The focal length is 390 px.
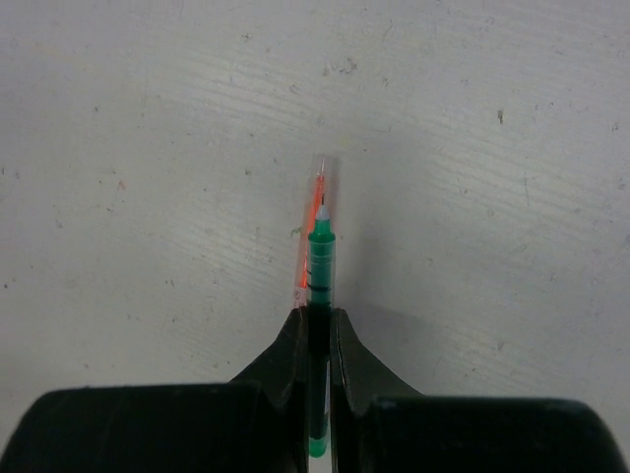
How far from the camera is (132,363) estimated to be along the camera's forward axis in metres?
0.191

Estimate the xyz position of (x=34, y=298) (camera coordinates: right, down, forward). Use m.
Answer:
(-0.146, 0.028, 0.194)

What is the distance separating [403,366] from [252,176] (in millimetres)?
103

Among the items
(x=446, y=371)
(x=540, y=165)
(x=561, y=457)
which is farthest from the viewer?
(x=446, y=371)

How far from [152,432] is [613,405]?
7.27 inches

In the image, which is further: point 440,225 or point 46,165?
point 46,165

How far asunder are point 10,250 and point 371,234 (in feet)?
0.588

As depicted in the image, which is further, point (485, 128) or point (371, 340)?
point (371, 340)

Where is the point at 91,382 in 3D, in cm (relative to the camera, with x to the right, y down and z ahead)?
(-12.0, 7.2, 19.8)

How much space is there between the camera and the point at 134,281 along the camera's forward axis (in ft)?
0.596

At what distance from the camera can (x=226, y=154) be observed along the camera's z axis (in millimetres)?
162

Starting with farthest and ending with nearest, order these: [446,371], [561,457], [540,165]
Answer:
[446,371] > [540,165] > [561,457]

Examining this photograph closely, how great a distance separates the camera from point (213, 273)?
17.3 cm

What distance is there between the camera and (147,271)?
7.06 inches

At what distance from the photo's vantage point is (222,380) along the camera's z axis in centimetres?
18.3

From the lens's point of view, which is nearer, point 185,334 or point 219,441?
point 219,441

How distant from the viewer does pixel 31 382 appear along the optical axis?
205mm

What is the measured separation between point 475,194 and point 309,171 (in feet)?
0.214

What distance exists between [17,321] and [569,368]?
0.262 metres

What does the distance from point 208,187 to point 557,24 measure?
14.4 centimetres

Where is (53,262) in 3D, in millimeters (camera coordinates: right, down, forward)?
(-132, 10, 188)

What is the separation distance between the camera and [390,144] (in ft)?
0.491

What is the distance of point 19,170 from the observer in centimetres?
18.2
